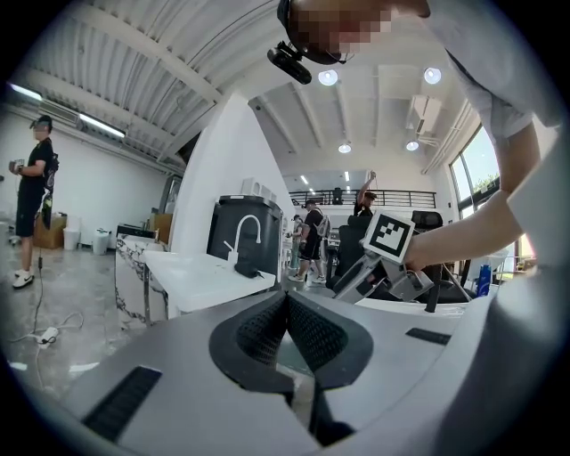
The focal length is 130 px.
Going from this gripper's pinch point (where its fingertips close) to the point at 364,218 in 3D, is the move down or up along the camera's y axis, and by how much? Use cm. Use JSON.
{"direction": "up", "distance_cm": 16.2}

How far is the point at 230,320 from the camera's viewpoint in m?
0.068

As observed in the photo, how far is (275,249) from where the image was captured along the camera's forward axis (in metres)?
1.344

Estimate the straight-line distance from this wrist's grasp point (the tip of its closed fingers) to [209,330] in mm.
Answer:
72

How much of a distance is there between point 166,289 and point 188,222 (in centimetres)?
78.9

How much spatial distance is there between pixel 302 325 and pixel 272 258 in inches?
49.15

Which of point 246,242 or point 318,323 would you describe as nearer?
point 318,323

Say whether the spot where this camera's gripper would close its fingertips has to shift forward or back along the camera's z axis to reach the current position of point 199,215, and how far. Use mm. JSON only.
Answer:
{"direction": "forward", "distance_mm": 971}

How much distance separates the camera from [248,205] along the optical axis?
45.41 inches

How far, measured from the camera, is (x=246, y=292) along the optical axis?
1.725 ft

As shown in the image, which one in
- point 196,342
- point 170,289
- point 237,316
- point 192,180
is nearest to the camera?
point 196,342

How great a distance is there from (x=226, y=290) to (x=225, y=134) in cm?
156.3

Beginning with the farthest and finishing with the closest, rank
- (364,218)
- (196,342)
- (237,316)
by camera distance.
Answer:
(364,218) > (237,316) > (196,342)

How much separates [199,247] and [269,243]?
2.104ft

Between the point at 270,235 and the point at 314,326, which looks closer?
the point at 314,326

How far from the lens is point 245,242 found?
1.107 meters

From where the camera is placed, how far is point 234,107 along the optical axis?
1.266 metres

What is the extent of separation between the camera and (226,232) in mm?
1150

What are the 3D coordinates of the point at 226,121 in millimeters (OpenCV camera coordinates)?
(-666, -1210, 1210)

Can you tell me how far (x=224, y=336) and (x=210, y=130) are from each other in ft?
5.401

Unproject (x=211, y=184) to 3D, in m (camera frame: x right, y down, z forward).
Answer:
(-0.717, -0.425, 1.172)

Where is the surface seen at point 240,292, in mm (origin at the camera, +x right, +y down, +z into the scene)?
(-182, 254, 491)

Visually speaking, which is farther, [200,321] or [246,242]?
[246,242]

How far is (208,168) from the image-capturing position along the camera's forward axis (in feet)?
3.684

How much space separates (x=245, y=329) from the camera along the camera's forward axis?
0.219 ft

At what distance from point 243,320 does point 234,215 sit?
1.183 m

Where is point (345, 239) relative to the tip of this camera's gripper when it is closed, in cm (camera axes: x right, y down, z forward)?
(61.8, 5.7, 124.6)
